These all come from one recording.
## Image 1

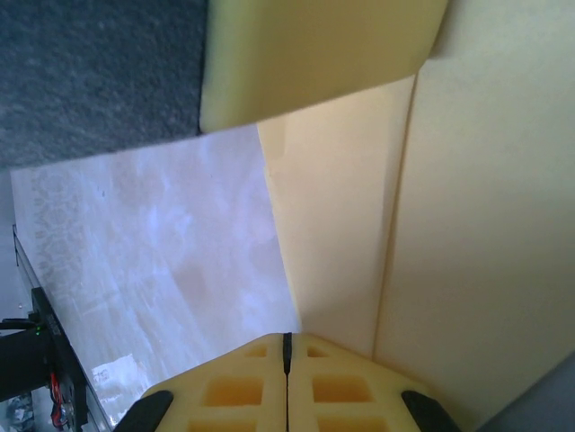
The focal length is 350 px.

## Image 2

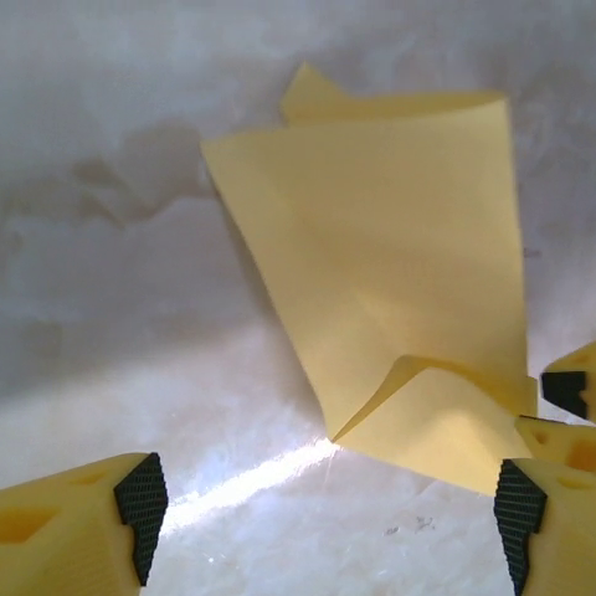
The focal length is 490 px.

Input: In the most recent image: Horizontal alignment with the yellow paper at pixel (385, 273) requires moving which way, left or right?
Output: Right.
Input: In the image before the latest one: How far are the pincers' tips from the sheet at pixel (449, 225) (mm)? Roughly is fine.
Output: About 54 millimetres.
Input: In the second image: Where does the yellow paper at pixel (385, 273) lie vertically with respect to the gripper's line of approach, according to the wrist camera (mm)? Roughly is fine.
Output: Move 7 millimetres up.
